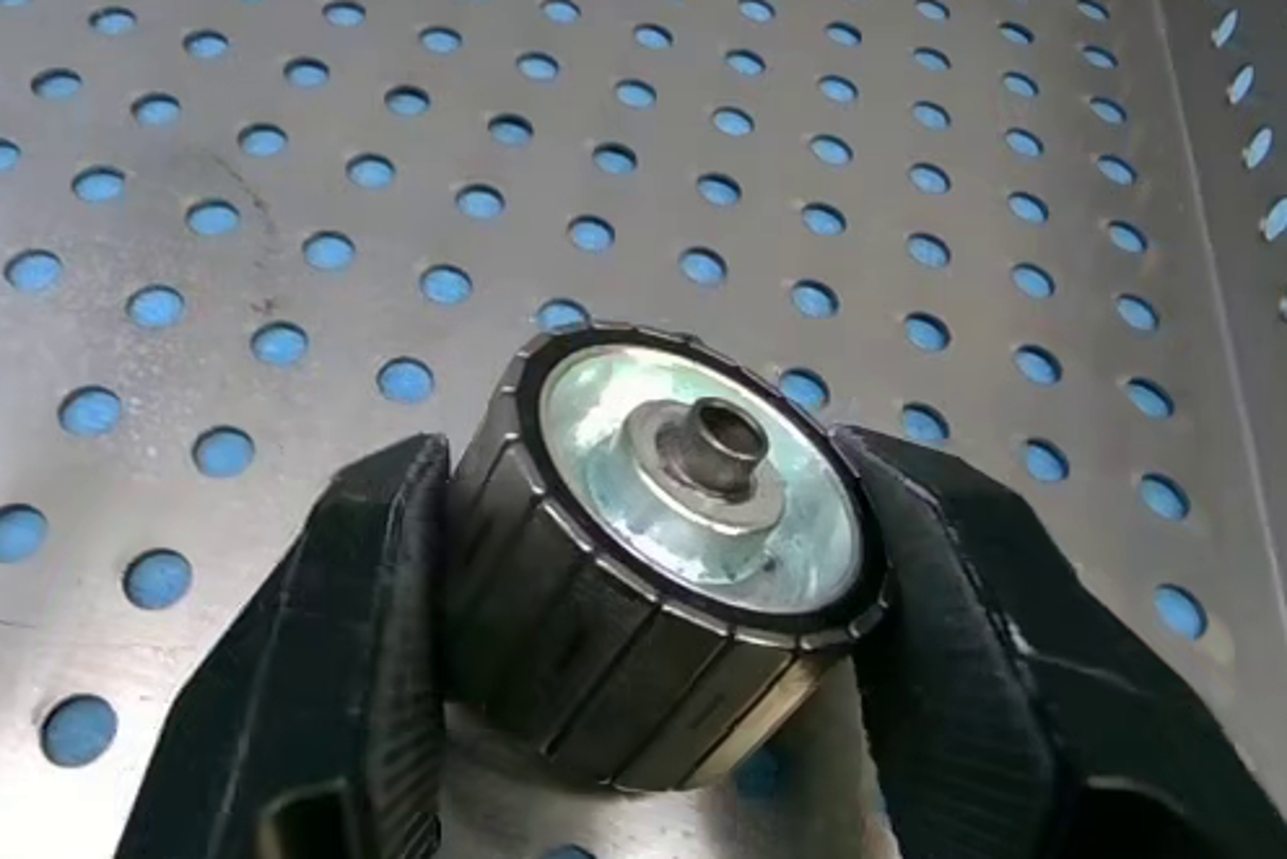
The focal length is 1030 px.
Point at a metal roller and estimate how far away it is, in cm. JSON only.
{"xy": [665, 569], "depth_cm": 7.9}
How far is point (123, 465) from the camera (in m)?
0.115
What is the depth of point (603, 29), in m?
0.177
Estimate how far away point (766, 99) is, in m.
0.173
